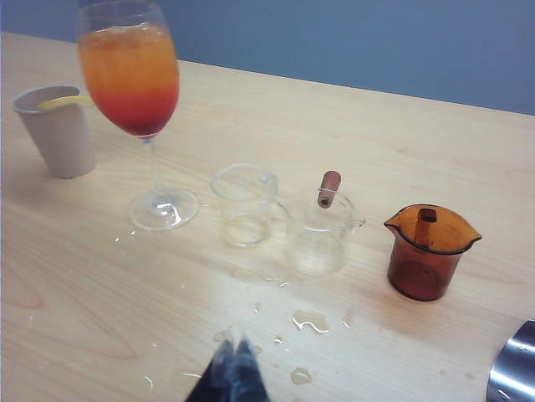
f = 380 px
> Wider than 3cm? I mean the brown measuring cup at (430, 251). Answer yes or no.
Yes
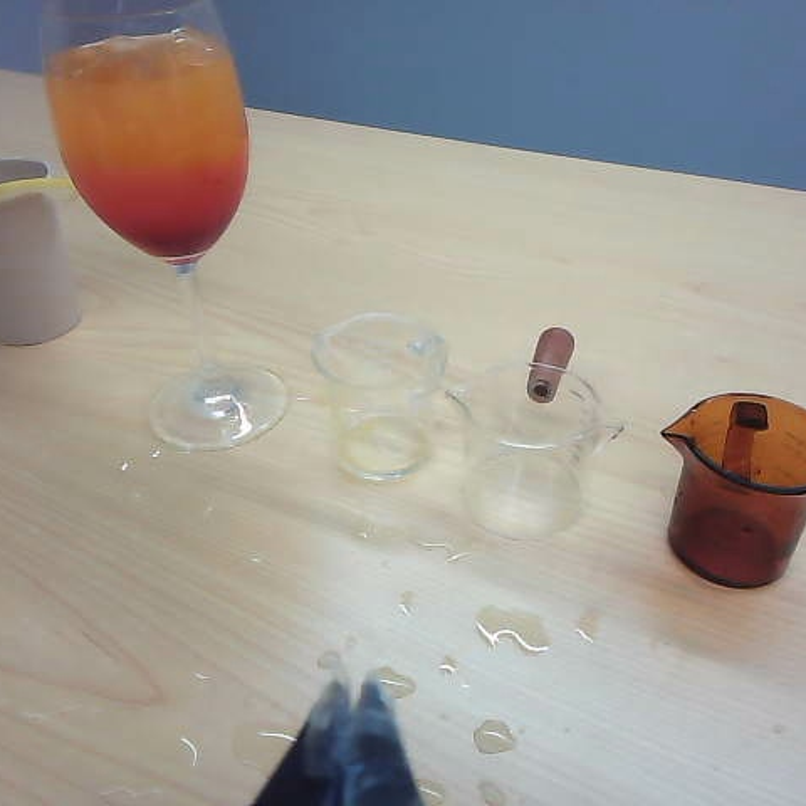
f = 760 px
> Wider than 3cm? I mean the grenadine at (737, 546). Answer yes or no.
Yes
